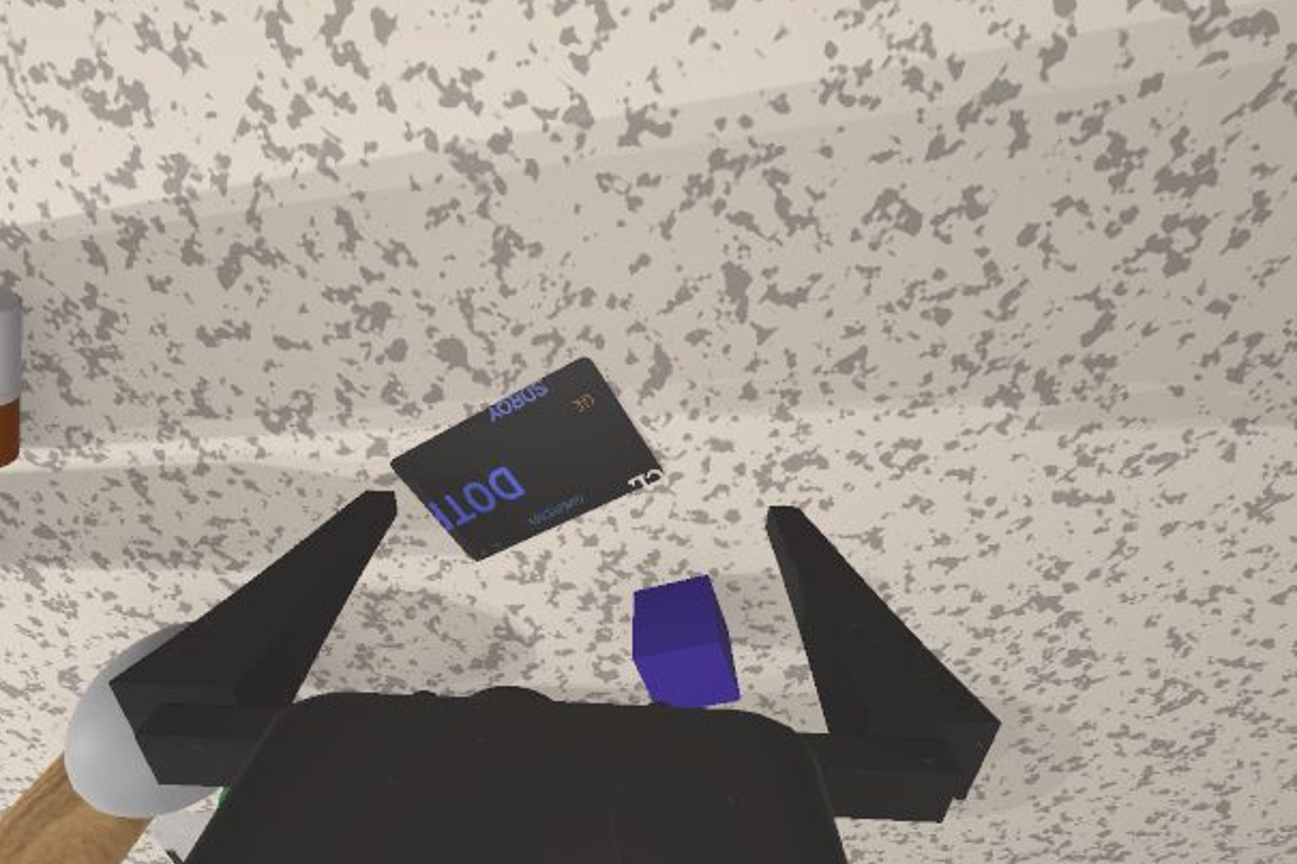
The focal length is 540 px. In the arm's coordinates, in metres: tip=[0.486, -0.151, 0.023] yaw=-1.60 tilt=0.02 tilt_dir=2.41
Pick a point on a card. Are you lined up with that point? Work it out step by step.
Card: at (530, 462)
Spot straight below the gripper: (592, 429)
Gap right in the picture ~ -0.022 m
Gap up in the picture ~ -0.015 m
Picture right, in the arm's axes = (cos(yaw), sin(yaw)) = (cos(-1.60), sin(-1.60)) = (-0.029, -1.000)
Picture up, in the arm's axes = (-sin(yaw), cos(yaw)) = (1.000, -0.029)
Move = gap right * picture right + gap up * picture up = -0.022 * (-0.029, -1.000) + (-0.015) * (1.000, -0.029) = (-0.014, 0.022) m
New position = tip + move = (0.486, -0.151) + (-0.014, 0.022) = (0.472, -0.129) m
Length of the move = sqrt((-0.014)**2 + 0.022**2) = 0.026 m
Lined up (within 0.02 m)? 0.026 >= 0.02, so no
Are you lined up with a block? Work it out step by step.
Block: at (682, 644)
Spot straight below the gripper: (592, 429)
Gap right in the picture ~ 0.035 m
Gap up in the picture ~ -0.068 m
Picture right, in the arm's axes = (cos(yaw), sin(yaw)) = (cos(-1.60), sin(-1.60)) = (-0.029, -1.000)
Picture up, in the arm's axes = (-sin(yaw), cos(yaw)) = (1.000, -0.029)
Move = gap right * picture right + gap up * picture up = 0.035 * (-0.029, -1.000) + (-0.068) * (1.000, -0.029) = (-0.069, -0.033) m
New position = tip + move = (0.486, -0.151) + (-0.069, -0.033) = (0.417, -0.184) m
Length of the move = sqrt((-0.069)**2 + (-0.033)**2) = 0.076 m
Lined up (within 0.02 m)? 0.076 >= 0.02, so no
